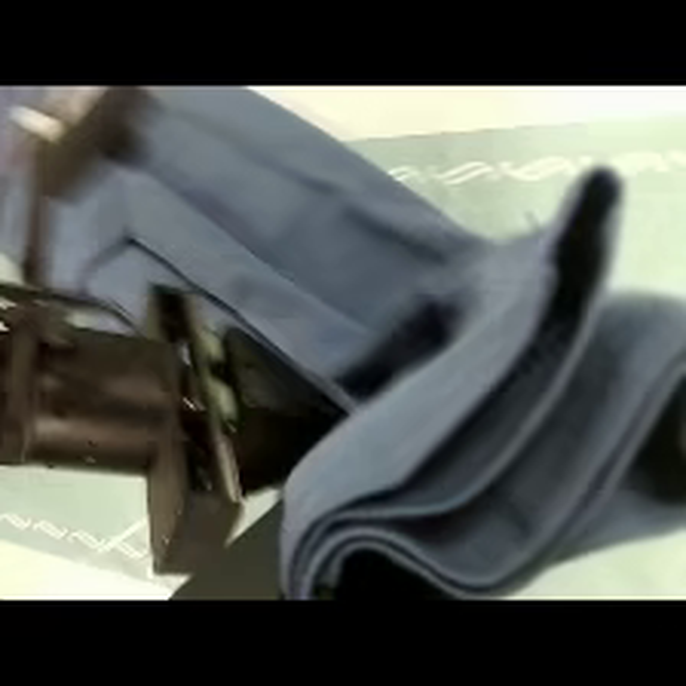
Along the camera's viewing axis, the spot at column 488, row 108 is 324mm out.
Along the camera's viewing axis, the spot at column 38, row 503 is 498mm out.
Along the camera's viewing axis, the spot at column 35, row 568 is 512mm out.
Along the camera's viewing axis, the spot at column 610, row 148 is 304mm out.
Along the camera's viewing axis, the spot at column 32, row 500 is 500mm out.
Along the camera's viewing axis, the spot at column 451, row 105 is 332mm out.
